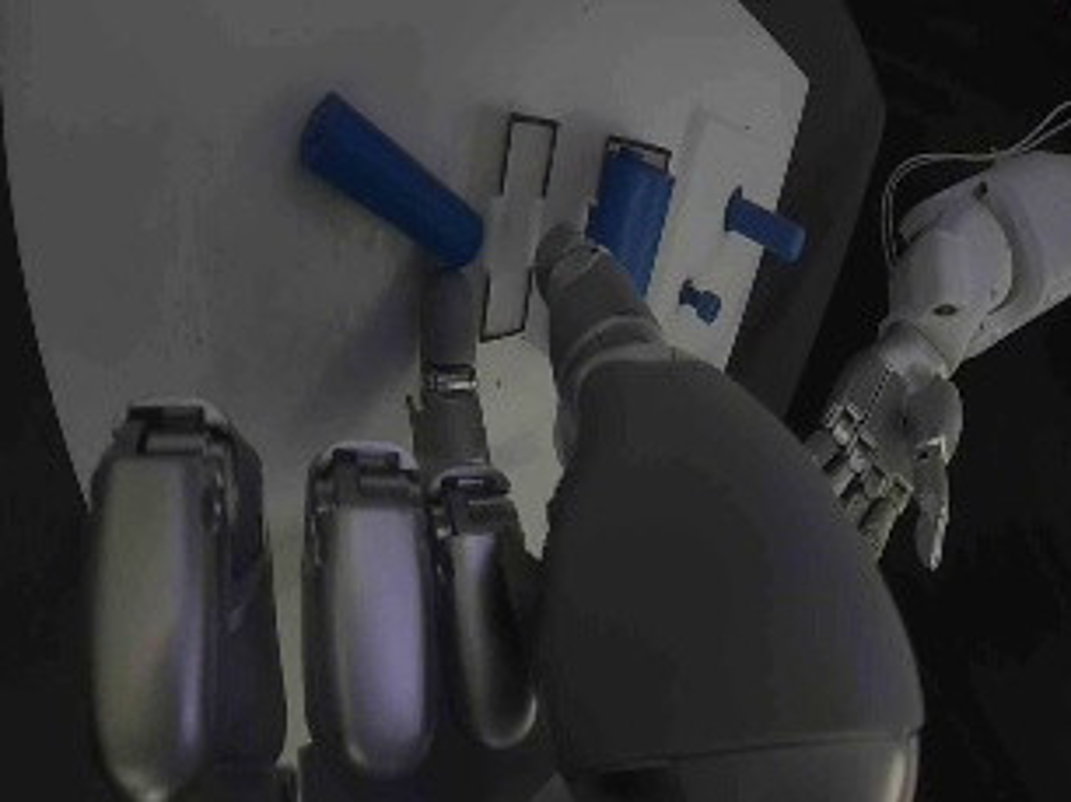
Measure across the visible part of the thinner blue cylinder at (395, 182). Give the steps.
Real size ≈ 1.5 cm
Opposite edges: (373, 212), (413, 159)
Size in the image = √((413 - 373)² + (212 - 159)²) = 66 px
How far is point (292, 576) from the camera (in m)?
0.145
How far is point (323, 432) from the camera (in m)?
0.138
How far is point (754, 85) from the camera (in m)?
0.234
